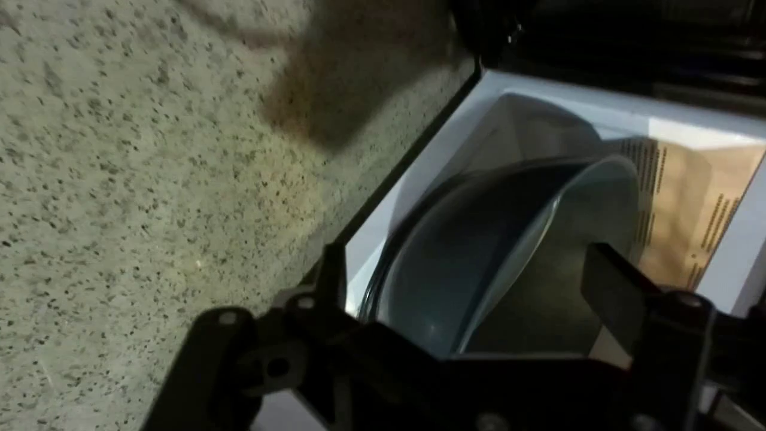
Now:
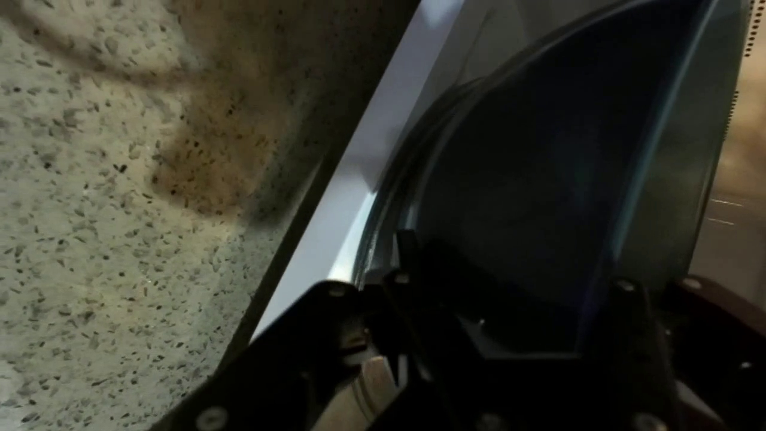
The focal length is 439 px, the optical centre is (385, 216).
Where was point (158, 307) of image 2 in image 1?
[255, 267]
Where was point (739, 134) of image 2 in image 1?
[657, 245]
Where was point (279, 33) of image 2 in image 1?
[362, 121]
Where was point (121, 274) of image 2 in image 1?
[245, 242]
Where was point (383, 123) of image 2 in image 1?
[412, 186]
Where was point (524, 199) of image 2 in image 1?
[476, 246]
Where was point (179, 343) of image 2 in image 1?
[258, 294]
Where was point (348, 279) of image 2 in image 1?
[370, 277]
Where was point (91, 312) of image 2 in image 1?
[225, 260]
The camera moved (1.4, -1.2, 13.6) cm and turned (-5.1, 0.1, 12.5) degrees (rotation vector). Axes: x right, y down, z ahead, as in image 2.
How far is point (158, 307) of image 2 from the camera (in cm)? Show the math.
Same point in image 1: (255, 267)
Lens distortion: small
Corrected for the turn = (255, 267) rotated by (5.1, -0.1, -12.5) degrees = (265, 255)
Parallax in x = 265 - 158 = 107 px
Pixels from centre = 265 - 385 = -120 px
Depth = (focal length × move right - pixels from centre × move ahead) / parallax = (439 × 1.4 - (-120) × 13.6) / 107 = (614.6 - (-1632)) / 107 = 2246.6 / 107 = 21.0 cm
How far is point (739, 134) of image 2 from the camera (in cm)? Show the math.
Same point in image 1: (657, 245)
Lens distortion: small
Corrected for the turn = (657, 245) rotated by (5.1, -0.1, -12.5) degrees = (653, 147)
Parallax in x = 653 - 739 = -86 px
Pixels from centre = 653 - 385 = 268 px
Depth = (focal length × move right - pixels from centre × move ahead) / parallax = (439 × 1.4 - 268 × 13.6) / (-86) = (614.6 - 3644.8) / (-86) = -3030.2 / (-86) = 35.2 cm
